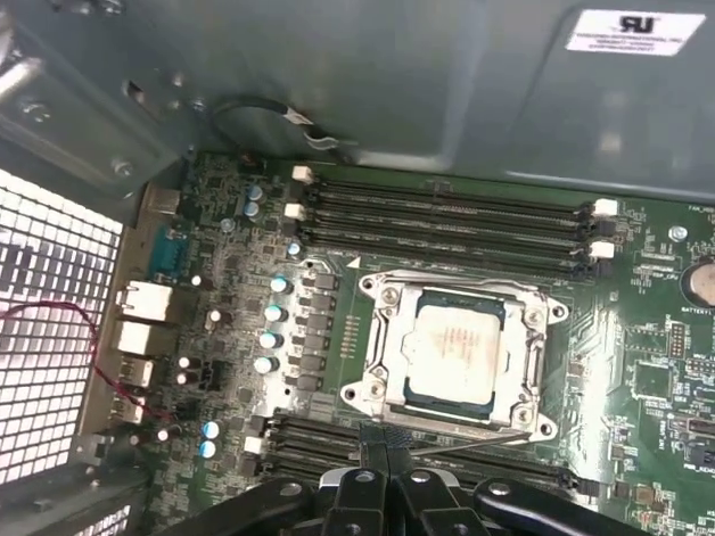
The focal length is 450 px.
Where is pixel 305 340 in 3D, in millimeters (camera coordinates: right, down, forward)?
(-26, 37, 230)

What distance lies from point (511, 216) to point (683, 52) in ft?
0.35

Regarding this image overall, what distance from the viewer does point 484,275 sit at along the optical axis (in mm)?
227

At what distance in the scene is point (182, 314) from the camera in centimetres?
23.5

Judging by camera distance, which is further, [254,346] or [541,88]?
[254,346]

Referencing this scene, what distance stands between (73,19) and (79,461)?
18.6 cm

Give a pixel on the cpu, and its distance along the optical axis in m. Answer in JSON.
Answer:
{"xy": [457, 344], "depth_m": 0.217}

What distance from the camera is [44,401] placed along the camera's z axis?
0.18 metres

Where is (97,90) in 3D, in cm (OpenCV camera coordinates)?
(-9.0, -6.1, 15.5)

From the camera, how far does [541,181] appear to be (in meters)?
0.23

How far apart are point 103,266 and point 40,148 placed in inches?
2.56

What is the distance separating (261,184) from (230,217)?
0.03 metres

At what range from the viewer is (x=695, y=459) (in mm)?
202

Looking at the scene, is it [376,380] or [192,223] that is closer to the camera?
[376,380]

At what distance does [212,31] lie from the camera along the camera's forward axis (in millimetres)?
156

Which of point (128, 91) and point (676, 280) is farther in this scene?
point (676, 280)

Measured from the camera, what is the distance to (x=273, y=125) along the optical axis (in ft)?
0.73

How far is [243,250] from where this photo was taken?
0.25 metres
